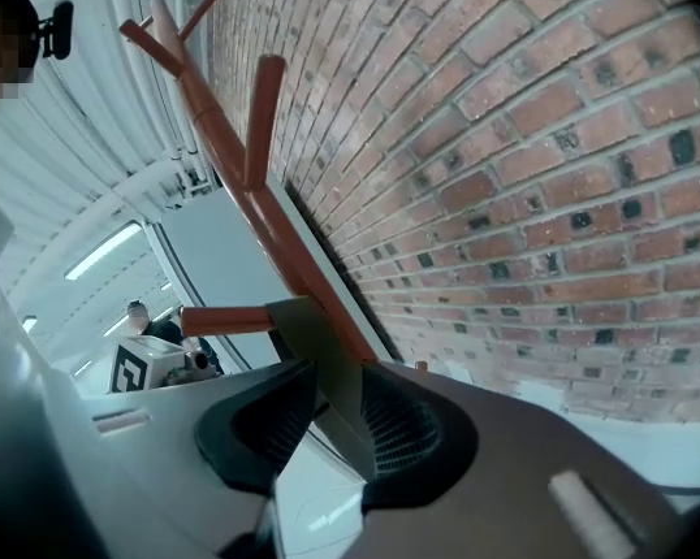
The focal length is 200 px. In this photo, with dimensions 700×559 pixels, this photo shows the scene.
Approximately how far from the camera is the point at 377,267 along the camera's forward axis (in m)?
0.681

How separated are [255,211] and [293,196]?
82.5 cm

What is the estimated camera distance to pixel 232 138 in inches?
5.08

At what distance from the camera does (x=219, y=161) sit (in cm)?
12.8

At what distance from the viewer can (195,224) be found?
1.841ft

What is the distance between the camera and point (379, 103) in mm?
311

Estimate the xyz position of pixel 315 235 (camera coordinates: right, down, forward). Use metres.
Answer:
(-0.167, -0.212, 0.925)

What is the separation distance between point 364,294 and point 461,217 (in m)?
0.586

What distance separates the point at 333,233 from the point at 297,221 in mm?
155

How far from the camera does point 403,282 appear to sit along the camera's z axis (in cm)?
61.8

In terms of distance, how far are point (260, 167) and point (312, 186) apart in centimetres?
62.7

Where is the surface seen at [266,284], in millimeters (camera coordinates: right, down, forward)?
(-299, 18, 663)

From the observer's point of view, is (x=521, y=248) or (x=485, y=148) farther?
(x=521, y=248)

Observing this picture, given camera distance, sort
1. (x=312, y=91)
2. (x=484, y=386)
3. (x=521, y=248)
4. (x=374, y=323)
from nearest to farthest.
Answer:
1. (x=521, y=248)
2. (x=312, y=91)
3. (x=484, y=386)
4. (x=374, y=323)

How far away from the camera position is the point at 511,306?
1.188 feet

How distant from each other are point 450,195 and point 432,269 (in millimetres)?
206

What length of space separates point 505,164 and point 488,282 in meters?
0.245

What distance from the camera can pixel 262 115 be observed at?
10.7cm

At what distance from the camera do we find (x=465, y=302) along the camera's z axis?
466 millimetres

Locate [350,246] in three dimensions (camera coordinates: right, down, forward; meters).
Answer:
(0.003, -0.127, 0.737)

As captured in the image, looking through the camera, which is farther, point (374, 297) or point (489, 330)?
point (374, 297)

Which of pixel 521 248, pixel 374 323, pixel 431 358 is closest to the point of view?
pixel 521 248
